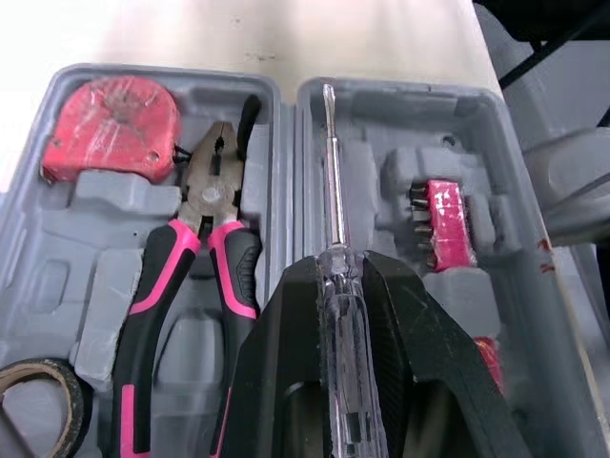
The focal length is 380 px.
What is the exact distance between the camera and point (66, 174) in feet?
0.56

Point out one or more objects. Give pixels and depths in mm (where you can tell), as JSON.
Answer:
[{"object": "red tape measure", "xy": [110, 129], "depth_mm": 179}, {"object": "thin clear-handled screwdriver", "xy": [335, 287]}, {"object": "pink bit holder", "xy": [448, 224], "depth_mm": 174}]

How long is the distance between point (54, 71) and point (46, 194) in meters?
0.10

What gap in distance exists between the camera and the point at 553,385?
0.516ft

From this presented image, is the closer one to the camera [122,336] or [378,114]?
[122,336]

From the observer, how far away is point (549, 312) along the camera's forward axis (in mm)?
168

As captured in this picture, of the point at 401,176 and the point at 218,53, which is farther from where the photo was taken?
the point at 218,53

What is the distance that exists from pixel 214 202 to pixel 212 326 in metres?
0.05

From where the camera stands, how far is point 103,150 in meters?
0.17

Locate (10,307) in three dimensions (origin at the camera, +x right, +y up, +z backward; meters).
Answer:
(-0.120, -0.031, -0.150)

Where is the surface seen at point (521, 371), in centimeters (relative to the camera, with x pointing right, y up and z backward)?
(9.4, -6.1, -16.3)

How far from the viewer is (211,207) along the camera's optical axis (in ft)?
0.55

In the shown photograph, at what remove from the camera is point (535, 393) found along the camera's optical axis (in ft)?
0.52

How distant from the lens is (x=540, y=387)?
0.523ft

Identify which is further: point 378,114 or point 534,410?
point 378,114

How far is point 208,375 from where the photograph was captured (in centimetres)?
14.8

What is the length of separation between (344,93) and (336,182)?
0.370ft

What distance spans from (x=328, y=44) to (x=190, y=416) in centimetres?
22.6
